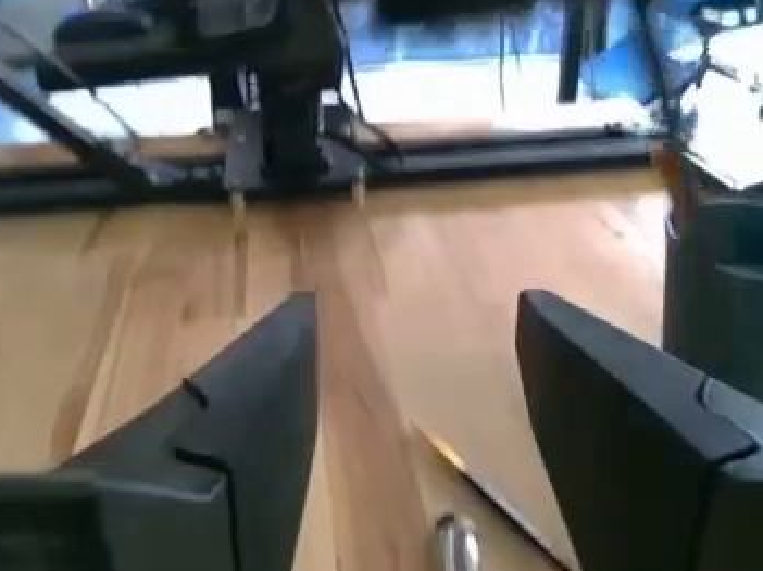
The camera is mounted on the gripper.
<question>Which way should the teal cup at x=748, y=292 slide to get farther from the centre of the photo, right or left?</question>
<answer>right</answer>
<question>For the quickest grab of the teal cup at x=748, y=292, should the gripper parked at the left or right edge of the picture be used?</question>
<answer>right</answer>
